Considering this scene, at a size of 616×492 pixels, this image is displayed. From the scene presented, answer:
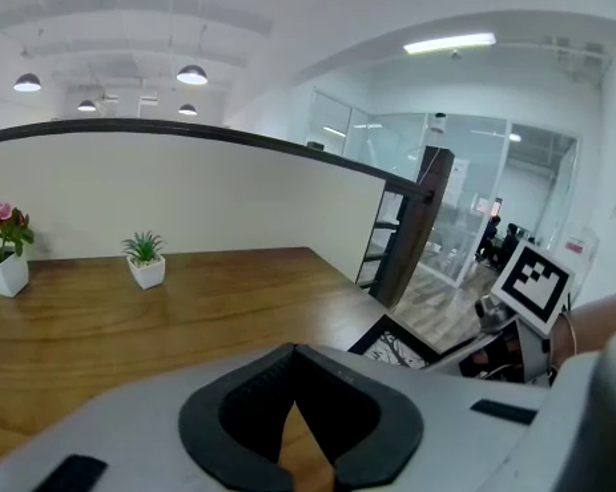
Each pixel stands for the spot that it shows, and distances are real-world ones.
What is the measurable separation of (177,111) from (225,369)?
569.6 cm

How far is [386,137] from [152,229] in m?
3.812

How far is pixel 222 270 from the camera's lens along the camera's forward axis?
0.378m

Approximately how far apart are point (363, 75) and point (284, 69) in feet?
5.000

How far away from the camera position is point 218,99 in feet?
12.723

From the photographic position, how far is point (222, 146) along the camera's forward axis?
0.363 meters

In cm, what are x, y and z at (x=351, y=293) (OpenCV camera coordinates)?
(9.2, 9.8, 41.0)

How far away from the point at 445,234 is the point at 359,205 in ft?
8.706

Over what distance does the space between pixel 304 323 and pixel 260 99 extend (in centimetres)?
398.1

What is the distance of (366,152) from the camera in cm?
355.5

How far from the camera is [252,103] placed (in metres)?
3.250

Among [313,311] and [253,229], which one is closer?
[313,311]

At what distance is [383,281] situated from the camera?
1174 millimetres

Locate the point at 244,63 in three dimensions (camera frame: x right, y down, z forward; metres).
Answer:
(-1.215, -3.767, 3.115)

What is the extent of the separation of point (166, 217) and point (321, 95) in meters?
3.439

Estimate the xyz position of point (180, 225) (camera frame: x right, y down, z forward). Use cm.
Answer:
(-27.0, -4.5, 37.5)

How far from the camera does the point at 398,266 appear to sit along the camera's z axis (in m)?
1.237

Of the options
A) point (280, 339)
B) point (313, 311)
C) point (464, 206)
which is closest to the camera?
point (280, 339)

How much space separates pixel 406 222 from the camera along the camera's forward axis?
1046 mm

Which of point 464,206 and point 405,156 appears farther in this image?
point 405,156

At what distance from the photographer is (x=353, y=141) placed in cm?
345.6

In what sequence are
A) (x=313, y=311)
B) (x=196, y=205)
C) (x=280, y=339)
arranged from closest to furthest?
(x=280, y=339) → (x=313, y=311) → (x=196, y=205)

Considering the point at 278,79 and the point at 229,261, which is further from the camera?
the point at 278,79
